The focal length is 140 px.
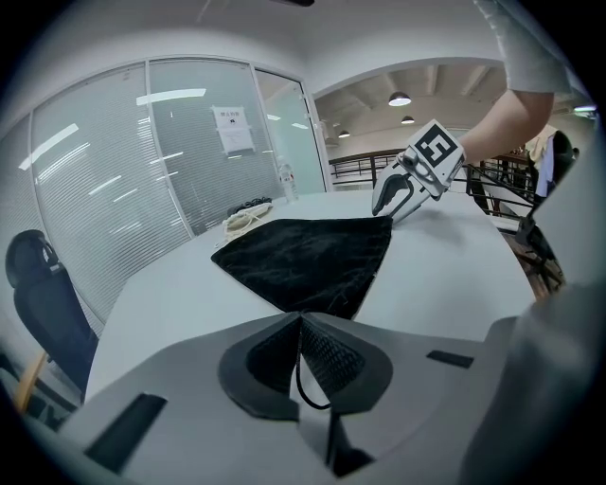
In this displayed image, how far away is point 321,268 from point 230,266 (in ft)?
0.618

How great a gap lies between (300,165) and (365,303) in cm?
213.2

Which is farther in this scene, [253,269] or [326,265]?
[253,269]

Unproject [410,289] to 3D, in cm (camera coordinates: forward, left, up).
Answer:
(13.4, -12.3, -5.3)

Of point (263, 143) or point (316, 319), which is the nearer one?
point (316, 319)

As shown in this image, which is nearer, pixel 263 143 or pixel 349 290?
pixel 349 290

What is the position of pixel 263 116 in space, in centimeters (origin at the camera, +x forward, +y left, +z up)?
(123.5, 40.6, 138.9)

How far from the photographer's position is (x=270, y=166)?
4.755 feet

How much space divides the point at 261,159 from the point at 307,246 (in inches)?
57.54

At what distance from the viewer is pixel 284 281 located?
0.195 meters

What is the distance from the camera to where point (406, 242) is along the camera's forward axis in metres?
0.209

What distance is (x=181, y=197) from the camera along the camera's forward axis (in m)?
0.889

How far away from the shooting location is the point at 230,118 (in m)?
1.003

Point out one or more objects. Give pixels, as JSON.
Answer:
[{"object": "glass wall", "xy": [232, 130]}]

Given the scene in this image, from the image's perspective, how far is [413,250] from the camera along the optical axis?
0.611ft

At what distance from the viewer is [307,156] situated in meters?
1.956

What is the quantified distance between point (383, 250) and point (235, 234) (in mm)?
462

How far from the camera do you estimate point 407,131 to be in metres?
3.274
